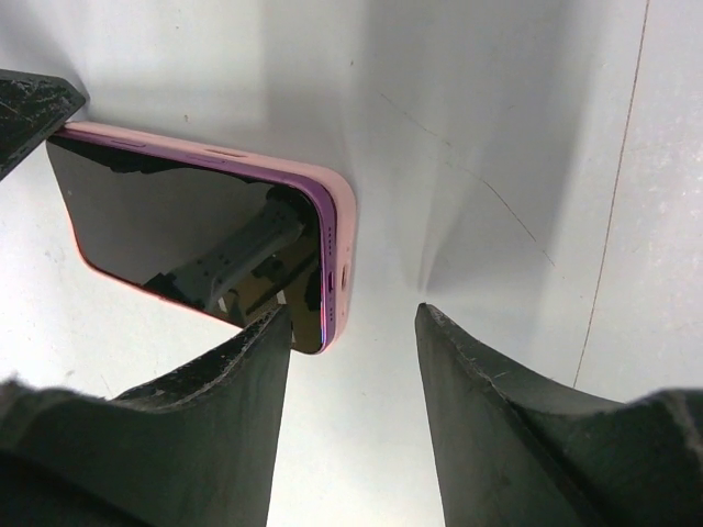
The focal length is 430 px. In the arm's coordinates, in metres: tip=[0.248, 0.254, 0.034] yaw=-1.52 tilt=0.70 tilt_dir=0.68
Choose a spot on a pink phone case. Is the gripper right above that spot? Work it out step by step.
Pink phone case: at (267, 169)
Spot straight below the gripper: (377, 293)
Offset right in the image ≈ -0.032 m
Offset up in the image ≈ 0.048 m
Image right, in the arm's axes = (cos(yaw), sin(yaw)) = (cos(-1.52), sin(-1.52)) = (0.051, -0.999)
Image up, in the arm's axes = (-sin(yaw), cos(yaw)) = (0.999, 0.051)
Move = offset right * image right + offset up * image up = -0.032 * (0.051, -0.999) + 0.048 * (0.999, 0.051) = (0.046, 0.034) m
Goal = tip + move = (0.248, 0.254) + (0.046, 0.034) = (0.294, 0.288) m
Distance to move = sqrt(0.046^2 + 0.034^2) = 0.057 m
Lined up (within 0.02 m)? 0.057 >= 0.02, so no
